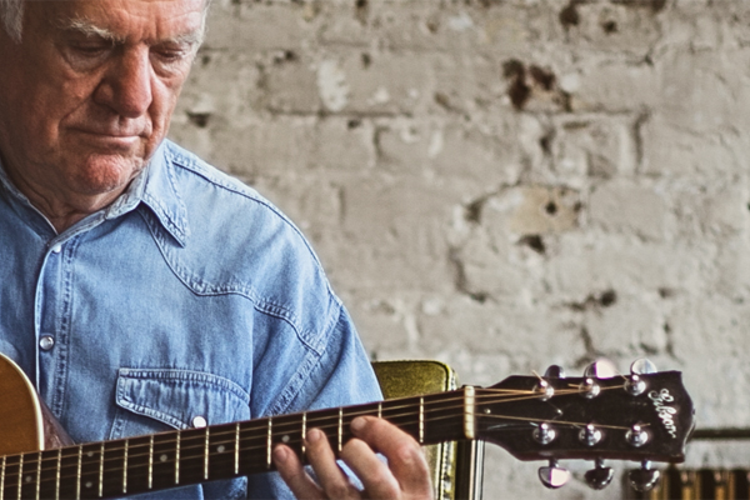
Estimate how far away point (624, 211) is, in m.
3.264
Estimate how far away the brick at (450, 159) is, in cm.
326.0
